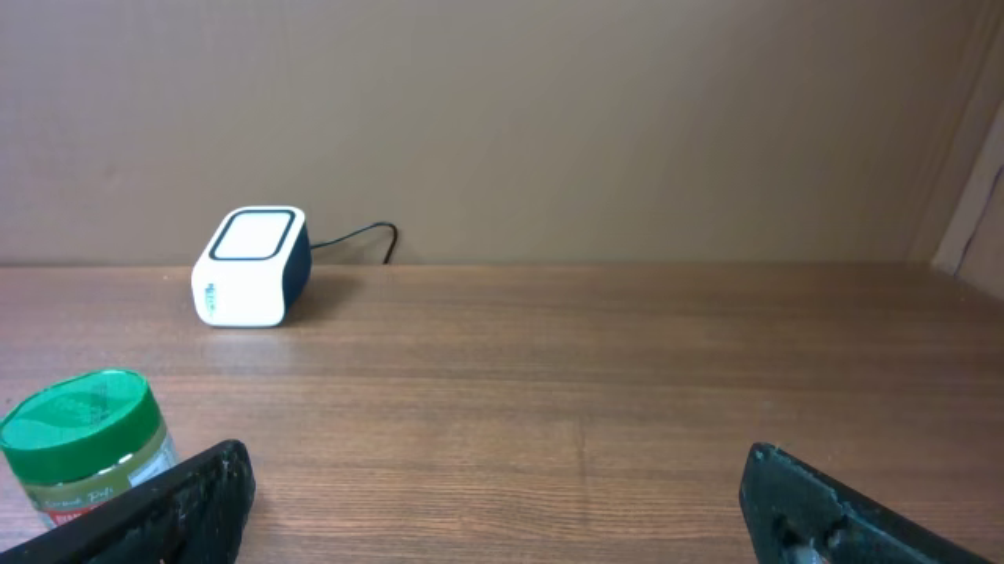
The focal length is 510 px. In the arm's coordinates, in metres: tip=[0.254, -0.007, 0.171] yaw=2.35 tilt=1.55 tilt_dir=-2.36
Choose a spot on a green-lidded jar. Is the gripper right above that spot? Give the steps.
Green-lidded jar: pixel (85, 437)
Going straight down, the gripper lands: below the image
Error right in the image ≈ -0.206 m
Error up in the image ≈ 0.119 m
Image right, in the arm's axes = (cos(yaw), sin(yaw)) = (cos(2.35), sin(2.35)) = (-0.703, 0.711)
Image up, in the arm's axes = (-sin(yaw), cos(yaw)) = (-0.711, -0.703)
Move = error right · image right + error up · image up = -0.206 · (-0.703, 0.711) + 0.119 · (-0.711, -0.703) = (0.060, -0.230) m
Goal = tip + move = (0.254, -0.007) + (0.060, -0.230) = (0.314, -0.237) m
Length of the move = √(0.060² + (-0.230)²) = 0.238 m
Lined up (within 0.02 m)? 0.238 ≥ 0.02, so no
